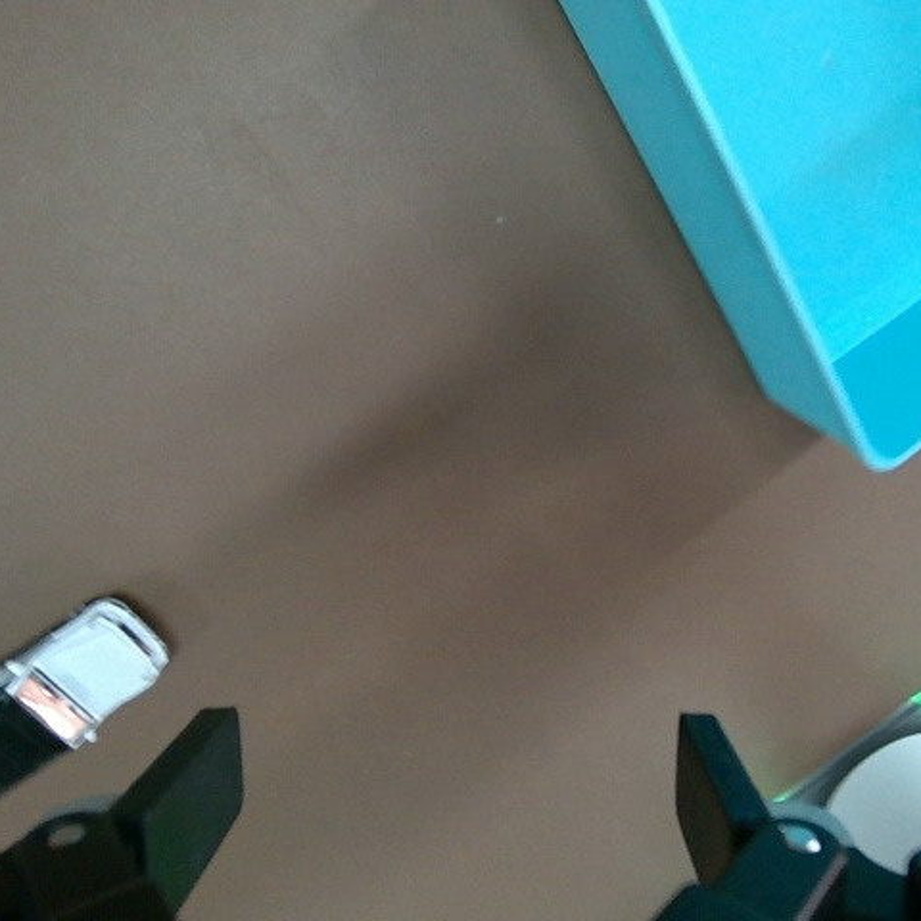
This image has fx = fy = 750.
The TCP, moving up or down in the tool frame to center on the teal bin located at (891, 177), needs to go 19 cm up.
Centering the tool tip on the teal bin located at (891, 177) calls for a sideways translation of 23 cm right.
The remaining forward travel before the fingers are even with the teal bin located at (891, 177) is 28 cm.
